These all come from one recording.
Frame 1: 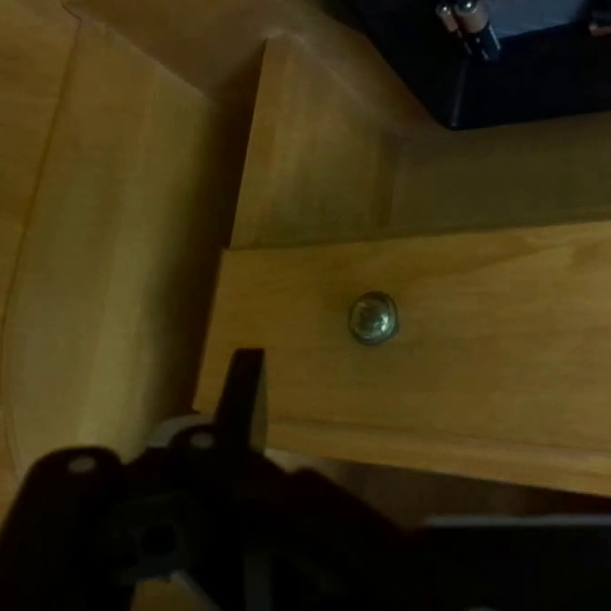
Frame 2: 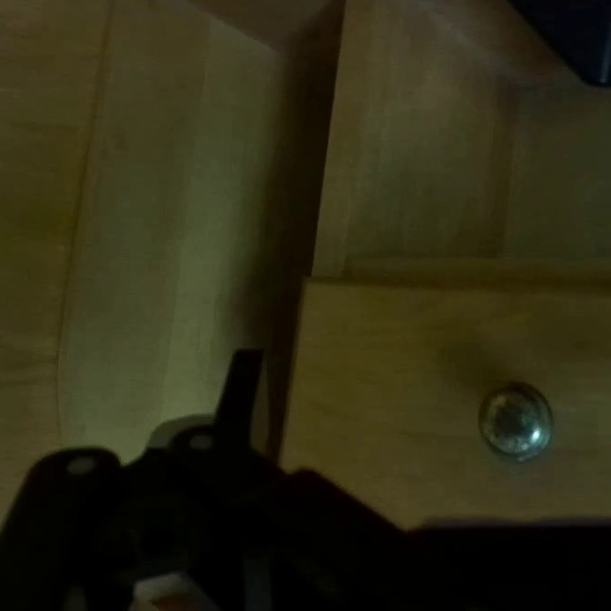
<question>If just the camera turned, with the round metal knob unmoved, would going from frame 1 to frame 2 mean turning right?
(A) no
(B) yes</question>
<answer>A</answer>
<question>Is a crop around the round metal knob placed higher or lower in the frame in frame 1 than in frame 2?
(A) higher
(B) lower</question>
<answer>A</answer>
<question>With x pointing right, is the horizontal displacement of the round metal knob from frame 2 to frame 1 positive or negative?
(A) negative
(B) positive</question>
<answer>A</answer>
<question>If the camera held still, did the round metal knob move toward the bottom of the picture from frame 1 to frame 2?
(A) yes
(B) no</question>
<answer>A</answer>
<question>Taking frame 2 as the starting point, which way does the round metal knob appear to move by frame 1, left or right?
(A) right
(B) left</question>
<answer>B</answer>
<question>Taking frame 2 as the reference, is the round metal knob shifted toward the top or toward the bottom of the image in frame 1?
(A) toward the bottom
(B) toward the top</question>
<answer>B</answer>
